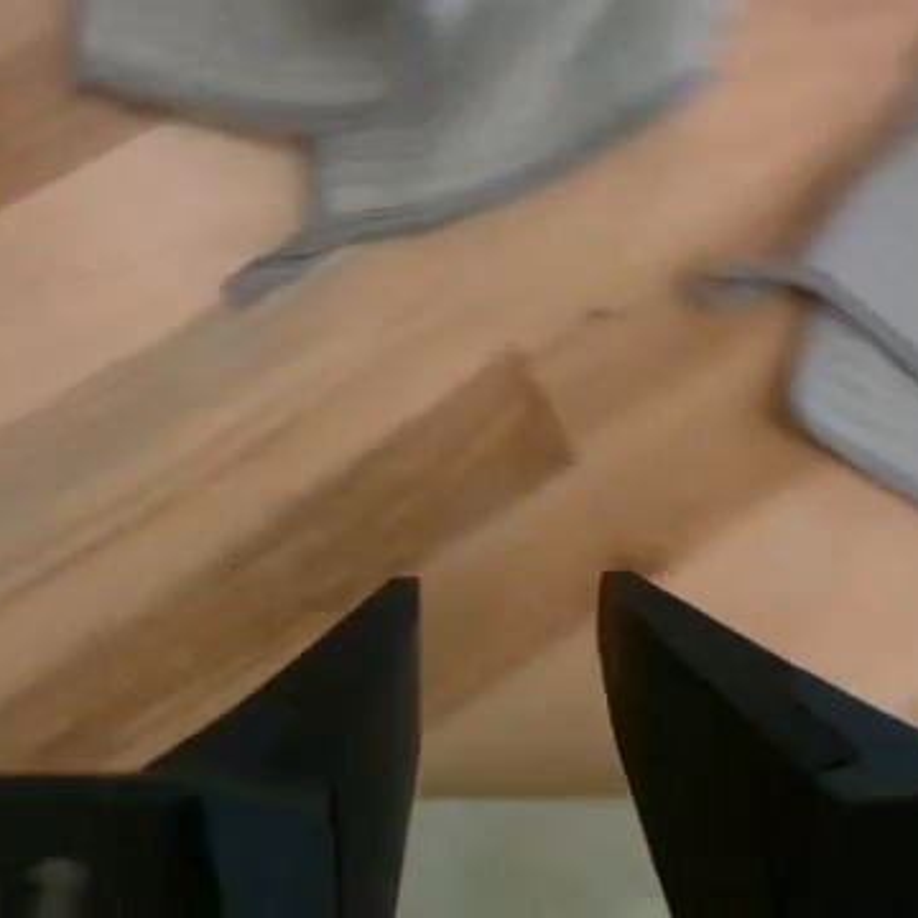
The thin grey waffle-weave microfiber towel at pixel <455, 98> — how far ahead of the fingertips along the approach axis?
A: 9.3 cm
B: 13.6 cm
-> B
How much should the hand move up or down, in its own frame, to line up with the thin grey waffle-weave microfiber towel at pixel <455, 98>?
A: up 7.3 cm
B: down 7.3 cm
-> A
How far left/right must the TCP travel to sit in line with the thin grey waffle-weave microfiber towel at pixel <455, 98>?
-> left 0.4 cm
